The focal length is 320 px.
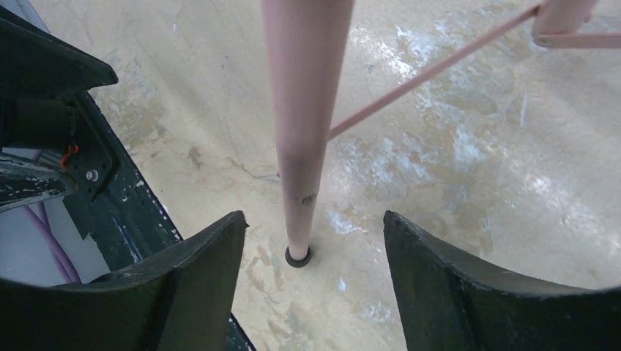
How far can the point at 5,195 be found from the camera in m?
0.136

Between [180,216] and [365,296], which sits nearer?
[365,296]

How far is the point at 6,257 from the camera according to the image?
47.2cm

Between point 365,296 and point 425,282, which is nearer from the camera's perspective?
point 425,282

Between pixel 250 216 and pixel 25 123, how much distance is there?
272mm

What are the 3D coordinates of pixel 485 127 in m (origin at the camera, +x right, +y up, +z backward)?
(0.105, 0.033, -0.197)

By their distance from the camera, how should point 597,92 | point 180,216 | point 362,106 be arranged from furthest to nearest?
point 180,216, point 362,106, point 597,92

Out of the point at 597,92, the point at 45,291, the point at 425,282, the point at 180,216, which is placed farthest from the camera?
the point at 180,216

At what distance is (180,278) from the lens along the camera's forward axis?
0.269ft

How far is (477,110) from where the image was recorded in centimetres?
19.8

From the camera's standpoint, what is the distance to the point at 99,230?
0.368 metres

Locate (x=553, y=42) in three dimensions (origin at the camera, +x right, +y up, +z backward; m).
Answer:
(0.136, 0.079, -0.180)

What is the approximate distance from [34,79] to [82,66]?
0.098 ft

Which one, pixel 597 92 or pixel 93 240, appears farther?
pixel 93 240

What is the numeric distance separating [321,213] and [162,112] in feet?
0.674

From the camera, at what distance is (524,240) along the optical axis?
0.188 metres

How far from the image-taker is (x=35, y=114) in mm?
339

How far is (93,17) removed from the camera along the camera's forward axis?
14.97 inches

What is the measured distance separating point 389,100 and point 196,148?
0.189 m

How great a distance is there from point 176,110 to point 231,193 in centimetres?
10.7

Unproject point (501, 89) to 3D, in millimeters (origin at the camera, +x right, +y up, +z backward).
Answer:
(113, 55, -192)

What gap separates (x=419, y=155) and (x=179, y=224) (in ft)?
0.790

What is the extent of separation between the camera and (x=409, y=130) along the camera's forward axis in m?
0.217
